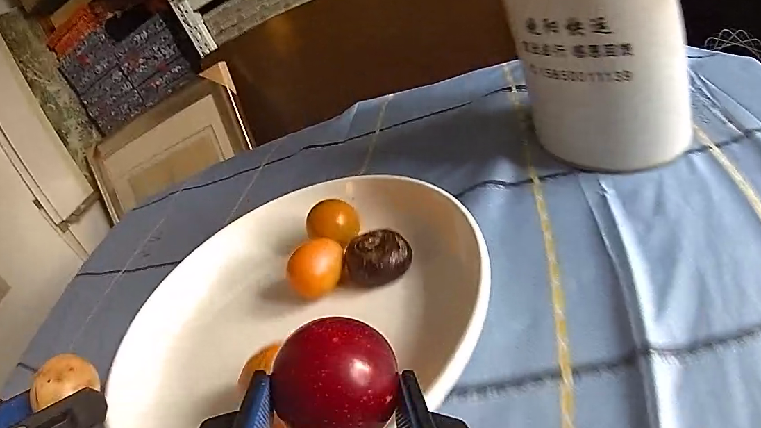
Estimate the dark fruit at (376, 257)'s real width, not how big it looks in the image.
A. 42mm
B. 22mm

A.

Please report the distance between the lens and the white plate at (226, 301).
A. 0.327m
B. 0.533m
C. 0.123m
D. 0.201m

A.

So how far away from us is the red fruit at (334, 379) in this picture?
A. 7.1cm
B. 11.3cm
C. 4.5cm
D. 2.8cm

B.

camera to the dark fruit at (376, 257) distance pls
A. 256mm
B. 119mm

A.

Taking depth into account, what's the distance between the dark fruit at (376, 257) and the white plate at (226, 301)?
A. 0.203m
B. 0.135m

B.

